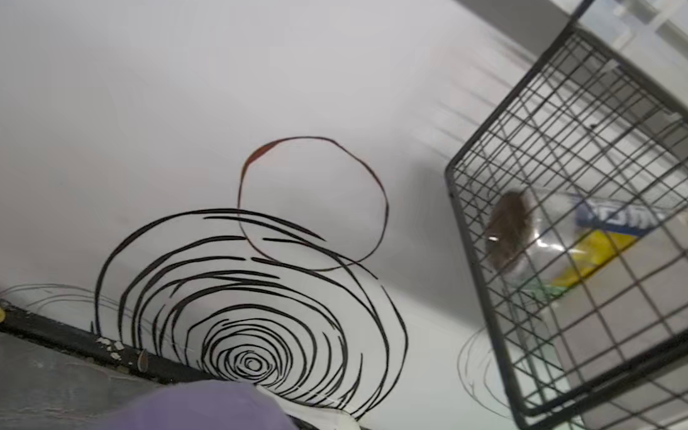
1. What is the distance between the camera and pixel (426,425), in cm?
48.3cm
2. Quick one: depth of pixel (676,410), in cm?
13.2cm
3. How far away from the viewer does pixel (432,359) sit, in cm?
42.4cm
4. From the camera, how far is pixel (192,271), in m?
0.359m
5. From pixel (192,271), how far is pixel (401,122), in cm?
21.2cm
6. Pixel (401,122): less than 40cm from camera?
yes
